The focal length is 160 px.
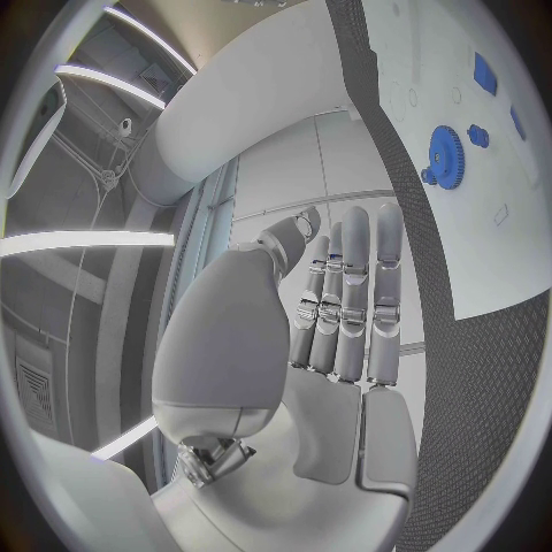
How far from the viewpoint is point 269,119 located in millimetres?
1036

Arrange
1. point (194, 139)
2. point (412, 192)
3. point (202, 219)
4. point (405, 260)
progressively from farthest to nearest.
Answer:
1. point (202, 219)
2. point (194, 139)
3. point (405, 260)
4. point (412, 192)

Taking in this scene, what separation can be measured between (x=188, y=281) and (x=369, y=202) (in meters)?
1.91

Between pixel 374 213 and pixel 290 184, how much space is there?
693 millimetres

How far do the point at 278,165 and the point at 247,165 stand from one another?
1.259ft

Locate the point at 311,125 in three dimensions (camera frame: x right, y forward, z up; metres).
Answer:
(0.337, 1.306, 1.253)

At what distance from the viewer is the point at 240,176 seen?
4.864 feet

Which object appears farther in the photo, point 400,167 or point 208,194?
point 208,194

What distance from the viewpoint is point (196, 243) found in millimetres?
1898

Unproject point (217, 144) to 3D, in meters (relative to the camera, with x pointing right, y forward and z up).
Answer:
(-0.552, 1.173, 0.976)

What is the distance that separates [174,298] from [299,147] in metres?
1.76

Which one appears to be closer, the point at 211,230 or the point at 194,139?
the point at 194,139

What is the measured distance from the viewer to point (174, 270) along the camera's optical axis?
57.44 inches

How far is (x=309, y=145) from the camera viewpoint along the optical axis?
1.25 meters

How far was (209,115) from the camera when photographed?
92.4 cm

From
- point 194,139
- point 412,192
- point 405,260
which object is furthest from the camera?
point 194,139

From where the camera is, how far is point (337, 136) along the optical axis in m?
1.17

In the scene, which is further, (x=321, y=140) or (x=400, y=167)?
(x=321, y=140)

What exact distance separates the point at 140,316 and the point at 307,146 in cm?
211.7

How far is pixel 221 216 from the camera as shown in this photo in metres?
2.08

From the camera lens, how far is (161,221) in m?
1.66

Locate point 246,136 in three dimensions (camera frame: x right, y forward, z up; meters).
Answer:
(-0.281, 1.158, 1.004)

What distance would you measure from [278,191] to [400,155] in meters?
1.14
